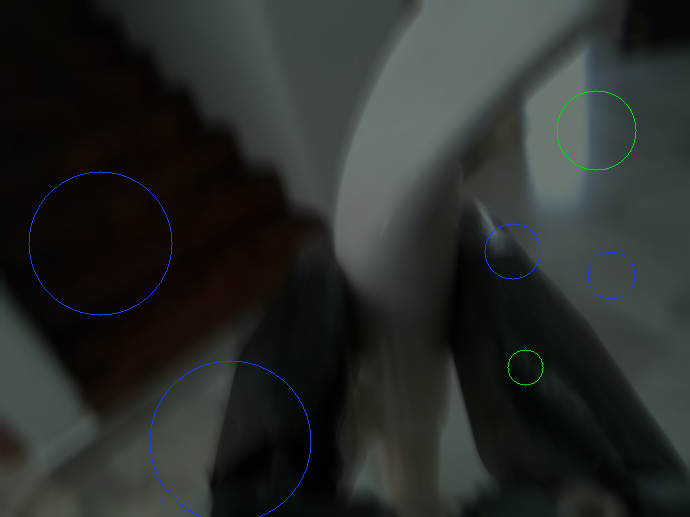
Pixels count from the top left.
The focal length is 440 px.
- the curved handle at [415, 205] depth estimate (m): 0.062
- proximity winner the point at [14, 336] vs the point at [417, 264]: point at [417, 264]
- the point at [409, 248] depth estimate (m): 0.065
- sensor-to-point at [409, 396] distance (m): 0.093
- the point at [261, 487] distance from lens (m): 0.086
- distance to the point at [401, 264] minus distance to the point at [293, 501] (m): -0.025
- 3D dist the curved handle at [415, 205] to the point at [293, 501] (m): 0.069
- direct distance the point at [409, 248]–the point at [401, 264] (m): 0.003
